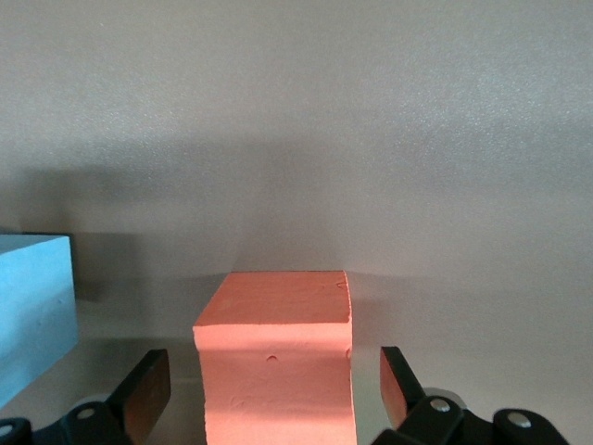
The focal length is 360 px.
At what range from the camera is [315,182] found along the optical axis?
177 millimetres

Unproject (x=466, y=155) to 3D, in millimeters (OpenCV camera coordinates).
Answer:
(79, -32, 168)

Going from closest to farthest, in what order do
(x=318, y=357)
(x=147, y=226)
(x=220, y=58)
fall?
(x=318, y=357) < (x=220, y=58) < (x=147, y=226)

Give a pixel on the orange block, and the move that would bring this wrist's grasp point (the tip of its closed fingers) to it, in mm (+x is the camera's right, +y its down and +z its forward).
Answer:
(279, 356), offset (4, -11, -31)

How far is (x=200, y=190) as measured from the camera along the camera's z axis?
182 mm

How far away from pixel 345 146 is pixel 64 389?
220 millimetres

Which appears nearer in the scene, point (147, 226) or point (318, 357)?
point (318, 357)

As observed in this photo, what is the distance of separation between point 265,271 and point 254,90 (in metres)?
0.090

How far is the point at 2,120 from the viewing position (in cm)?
18.1

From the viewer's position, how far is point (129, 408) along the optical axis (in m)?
0.114

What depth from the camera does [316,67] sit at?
0.164 meters

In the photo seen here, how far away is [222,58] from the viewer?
16.7cm

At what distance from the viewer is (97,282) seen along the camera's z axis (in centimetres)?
19.8

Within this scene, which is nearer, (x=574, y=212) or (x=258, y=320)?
(x=258, y=320)

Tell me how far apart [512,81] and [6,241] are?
248mm

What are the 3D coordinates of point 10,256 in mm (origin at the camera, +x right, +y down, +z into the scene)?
(-121, 14, 149)

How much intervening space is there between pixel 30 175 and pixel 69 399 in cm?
13.7

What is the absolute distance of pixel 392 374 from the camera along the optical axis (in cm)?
12.7
